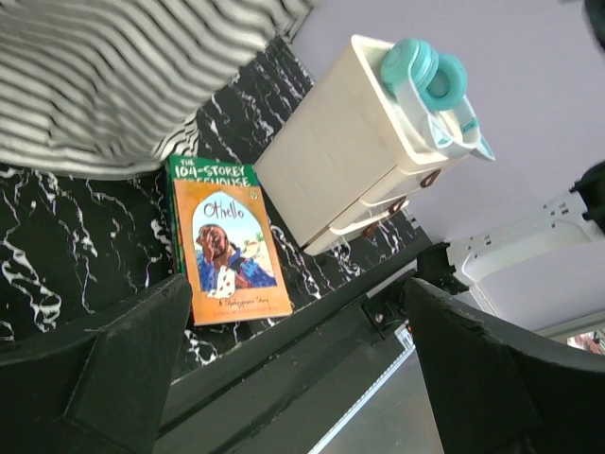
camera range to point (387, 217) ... 689 mm
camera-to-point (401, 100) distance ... 505 mm
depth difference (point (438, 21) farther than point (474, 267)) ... 270 mm
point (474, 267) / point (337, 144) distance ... 276 mm
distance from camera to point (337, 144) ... 530 mm
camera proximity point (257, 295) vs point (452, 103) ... point (257, 295)
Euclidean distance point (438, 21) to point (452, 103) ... 362 mm
